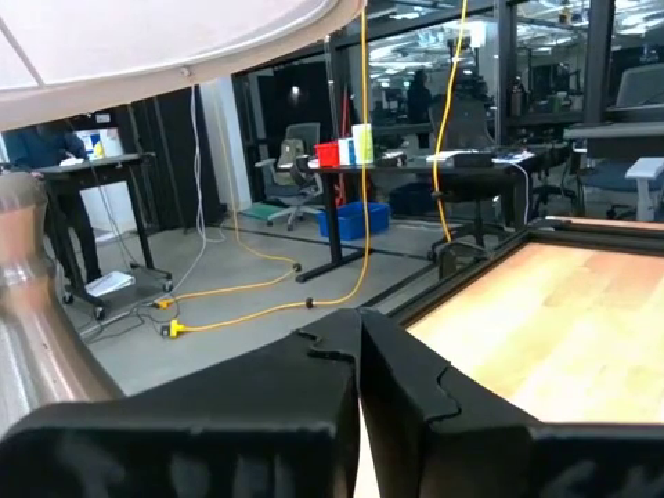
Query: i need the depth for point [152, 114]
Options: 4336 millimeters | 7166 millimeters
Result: 4336 millimeters
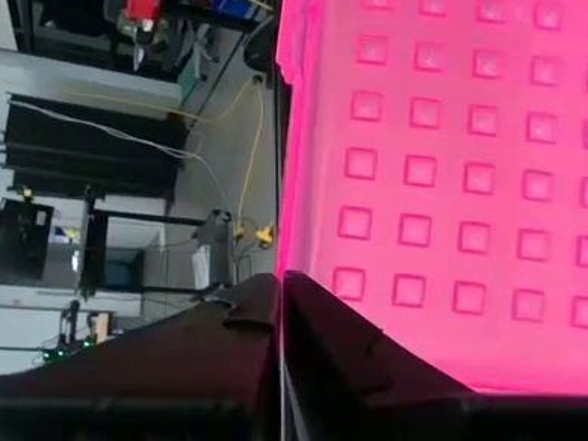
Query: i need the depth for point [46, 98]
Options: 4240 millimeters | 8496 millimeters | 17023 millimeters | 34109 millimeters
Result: 4240 millimeters
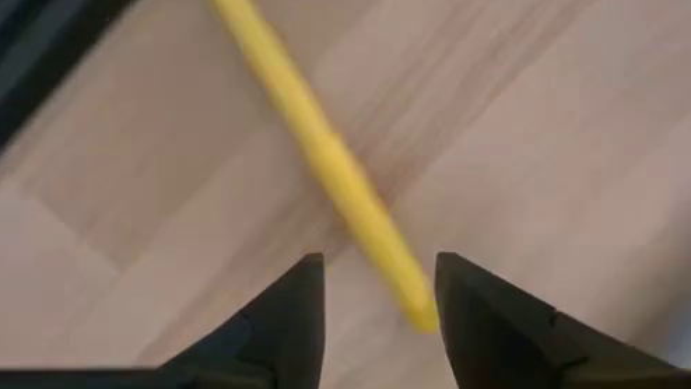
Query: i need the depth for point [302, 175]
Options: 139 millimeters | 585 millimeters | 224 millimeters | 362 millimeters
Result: 139 millimeters
